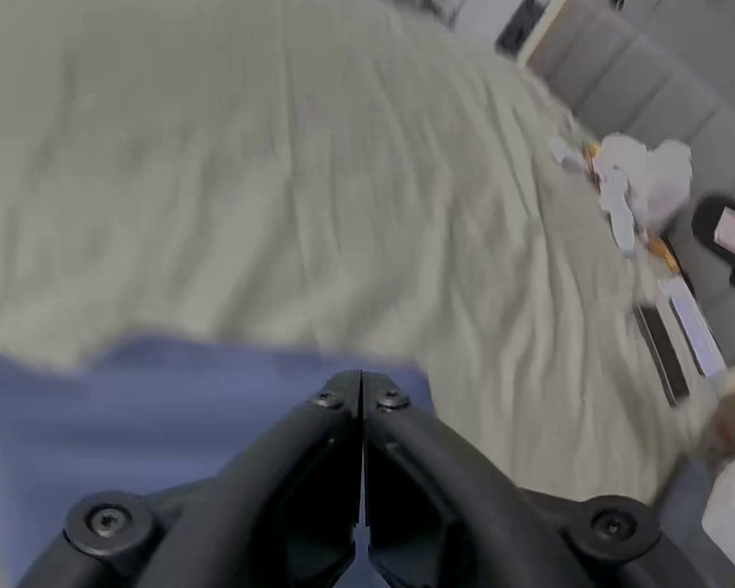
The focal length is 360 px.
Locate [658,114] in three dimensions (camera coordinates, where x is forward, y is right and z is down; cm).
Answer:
(61.6, 72.6, -39.5)

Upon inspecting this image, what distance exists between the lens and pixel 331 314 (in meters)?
0.246

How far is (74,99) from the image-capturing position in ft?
0.722

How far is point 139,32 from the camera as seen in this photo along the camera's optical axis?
11.70 inches

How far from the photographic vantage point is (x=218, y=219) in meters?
0.242

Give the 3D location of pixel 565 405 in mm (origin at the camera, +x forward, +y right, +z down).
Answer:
(295, 179, 110)

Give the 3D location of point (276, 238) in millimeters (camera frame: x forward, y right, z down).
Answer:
(256, -66, -39)

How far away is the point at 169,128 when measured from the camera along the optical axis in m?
0.257

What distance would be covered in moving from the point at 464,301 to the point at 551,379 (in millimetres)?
113

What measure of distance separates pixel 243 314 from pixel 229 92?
0.244 metres

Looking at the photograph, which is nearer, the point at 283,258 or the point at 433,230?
the point at 283,258

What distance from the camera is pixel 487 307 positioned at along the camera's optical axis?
317 mm

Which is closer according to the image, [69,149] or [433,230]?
[69,149]

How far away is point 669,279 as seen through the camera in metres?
0.576

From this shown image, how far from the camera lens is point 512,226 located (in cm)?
40.1

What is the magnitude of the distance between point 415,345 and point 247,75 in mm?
335

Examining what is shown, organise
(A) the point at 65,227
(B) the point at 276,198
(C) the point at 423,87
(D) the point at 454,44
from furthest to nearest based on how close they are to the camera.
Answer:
(D) the point at 454,44
(C) the point at 423,87
(B) the point at 276,198
(A) the point at 65,227

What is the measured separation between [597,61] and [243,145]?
1.021 m

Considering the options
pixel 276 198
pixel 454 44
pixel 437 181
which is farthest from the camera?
pixel 454 44

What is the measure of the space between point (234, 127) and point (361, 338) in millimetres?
218

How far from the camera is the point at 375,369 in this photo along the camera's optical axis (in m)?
0.240

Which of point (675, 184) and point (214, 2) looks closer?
point (214, 2)

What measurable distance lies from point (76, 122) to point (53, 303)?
167 mm
